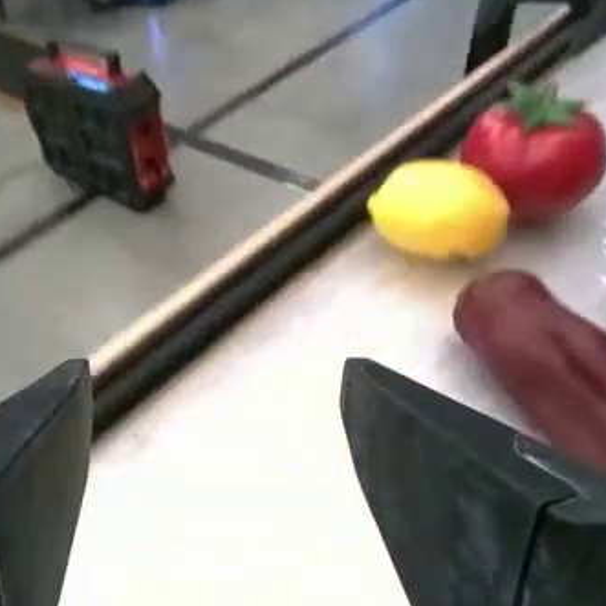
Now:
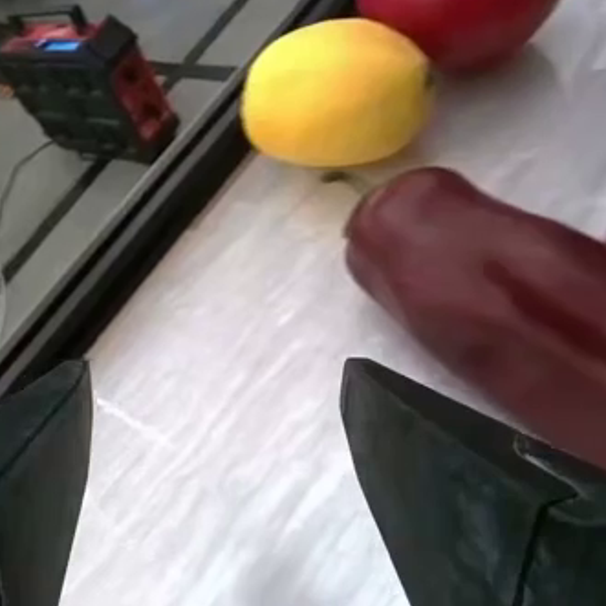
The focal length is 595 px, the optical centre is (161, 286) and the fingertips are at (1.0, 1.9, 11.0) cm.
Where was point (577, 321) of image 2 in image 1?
[598, 380]
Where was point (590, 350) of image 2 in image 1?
[604, 398]
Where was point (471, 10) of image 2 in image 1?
[539, 184]
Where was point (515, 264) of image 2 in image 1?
[568, 339]
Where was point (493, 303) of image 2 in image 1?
[553, 360]
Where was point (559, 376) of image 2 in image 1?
[581, 409]
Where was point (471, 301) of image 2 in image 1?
[539, 356]
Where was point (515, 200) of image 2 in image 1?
[568, 302]
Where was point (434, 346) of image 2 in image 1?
[503, 380]
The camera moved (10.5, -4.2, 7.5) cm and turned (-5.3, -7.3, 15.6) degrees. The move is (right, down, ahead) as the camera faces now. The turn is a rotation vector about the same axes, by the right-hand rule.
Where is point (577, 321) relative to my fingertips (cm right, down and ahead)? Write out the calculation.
In image 1: (598, 380)
Lens distortion: small
With the camera's turn undone = (598, 380) rotated by (5.3, 7.3, -15.6) degrees = (729, 187)
Shift in x = 729 - 577 = 152 px
Pixels from centre = 729 - 161 = 568 px
Depth = (focal length * move right - pixels from centre * move ahead) / shift = (595 * 10.5 - 568 * 7.5) / 152 = (6247.5 - 4260) / 152 = 1987.5 / 152 = 13.1 cm
Right of the camera = (x - centre x) * depth / focal length = (577 - 161) * 13.1 / 595 = 9.2 cm
Down from the camera = (y - centre y) * depth / focal length = (321 - 286) * 13.1 / 595 = 0.8 cm
From the fingertips = (right, down, depth) - fingertips = (9.2, 0.8, 13.1) - (1.0, 1.9, 11.0) = (8.2, -1.1, 2.1) cm
Between the fingers? no
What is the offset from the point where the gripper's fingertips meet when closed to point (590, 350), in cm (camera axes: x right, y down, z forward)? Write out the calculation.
In image 1: (604, 398)
Lens distortion: small
With the camera's turn undone = (604, 398) rotated by (5.3, 7.3, -15.6) degrees = (740, 205)
Shift in x = 740 - 590 = 150 px
Pixels from centre = 740 - 161 = 579 px
Depth = (focal length * move right - pixels from centre * move ahead) / shift = (595 * 10.5 - 579 * 7.5) / 150 = (6247.5 - 4342.5) / 150 = 1905 / 150 = 12.7 cm
Right of the camera = (x - centre x) * depth / focal length = (590 - 161) * 12.7 / 595 = 9.2 cm
Down from the camera = (y - centre y) * depth / focal length = (350 - 286) * 12.7 / 595 = 1.4 cm
From the fingertips = (right, down, depth) - fingertips = (9.2, 1.4, 12.7) - (1.0, 1.9, 11.0) = (8.2, -0.5, 1.7) cm
Between the fingers? no
